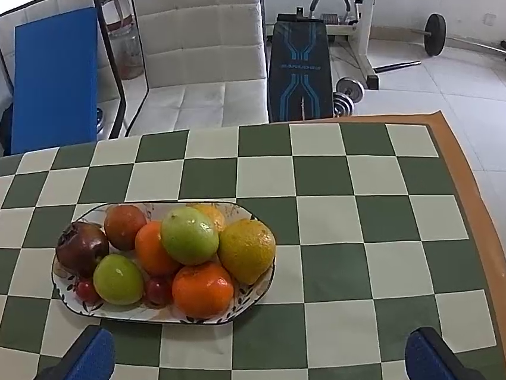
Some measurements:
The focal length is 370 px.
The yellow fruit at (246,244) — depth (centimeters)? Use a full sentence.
The yellow fruit at (246,244) is at a depth of 35.6 centimeters.
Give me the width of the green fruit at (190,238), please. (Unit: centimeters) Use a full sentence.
The span of the green fruit at (190,238) from edge to edge is 5.7 centimeters.
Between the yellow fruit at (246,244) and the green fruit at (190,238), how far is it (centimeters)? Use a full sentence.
From the green fruit at (190,238) to the yellow fruit at (246,244) it is 5.6 centimeters.
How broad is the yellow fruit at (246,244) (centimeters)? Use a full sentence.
The width of the yellow fruit at (246,244) is 5.7 centimeters.
